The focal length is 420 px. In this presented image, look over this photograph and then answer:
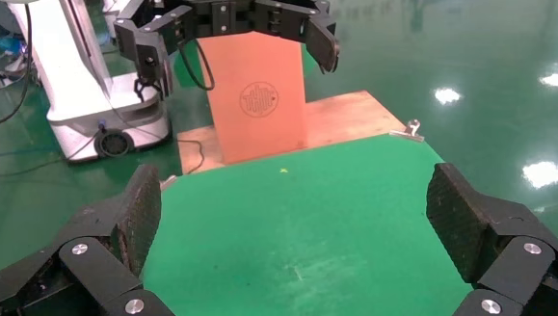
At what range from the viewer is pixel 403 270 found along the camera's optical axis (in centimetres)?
61.5

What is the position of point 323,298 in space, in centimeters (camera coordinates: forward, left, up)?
(58.2, -6.1, -19.3)

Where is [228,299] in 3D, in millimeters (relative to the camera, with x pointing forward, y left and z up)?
(584, 70, -197)

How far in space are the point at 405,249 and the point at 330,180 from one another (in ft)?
0.638

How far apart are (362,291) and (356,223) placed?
13.6 cm

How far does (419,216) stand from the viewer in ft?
2.291

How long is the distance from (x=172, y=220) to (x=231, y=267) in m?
0.156

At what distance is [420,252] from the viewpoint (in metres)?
0.638

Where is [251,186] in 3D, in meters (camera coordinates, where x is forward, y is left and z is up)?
(0.787, 0.053, -0.053)

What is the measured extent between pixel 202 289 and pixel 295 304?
0.442ft

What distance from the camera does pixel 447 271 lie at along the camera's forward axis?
0.608 metres

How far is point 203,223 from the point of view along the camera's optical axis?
0.714 metres

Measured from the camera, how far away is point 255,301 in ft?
1.906

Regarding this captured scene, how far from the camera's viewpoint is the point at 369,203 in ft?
2.402

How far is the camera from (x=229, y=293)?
1.944 ft

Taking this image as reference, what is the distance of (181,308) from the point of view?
0.576 metres
